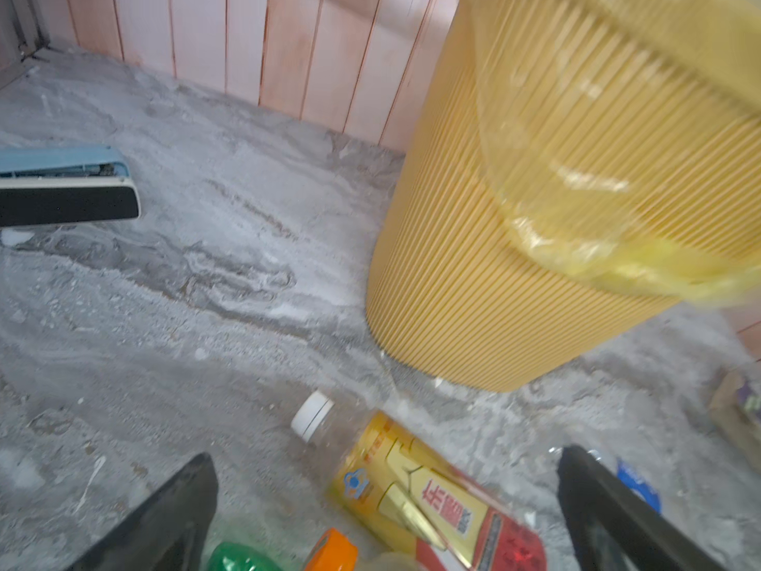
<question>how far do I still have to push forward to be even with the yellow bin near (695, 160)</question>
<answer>8.9 cm more.</answer>
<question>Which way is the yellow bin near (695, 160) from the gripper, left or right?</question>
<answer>Right!</answer>
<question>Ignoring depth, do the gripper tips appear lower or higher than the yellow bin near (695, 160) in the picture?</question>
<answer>The gripper tips are lower in the picture.</answer>
